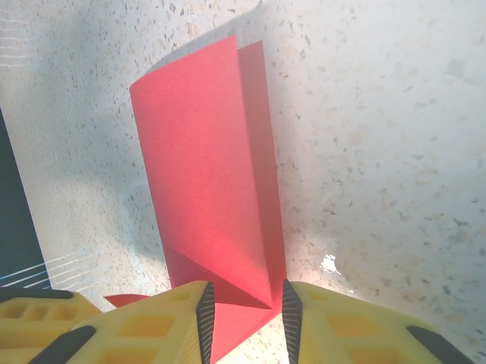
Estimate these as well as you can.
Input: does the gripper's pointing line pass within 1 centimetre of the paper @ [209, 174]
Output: No
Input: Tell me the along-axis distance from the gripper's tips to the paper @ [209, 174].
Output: 4.1 centimetres
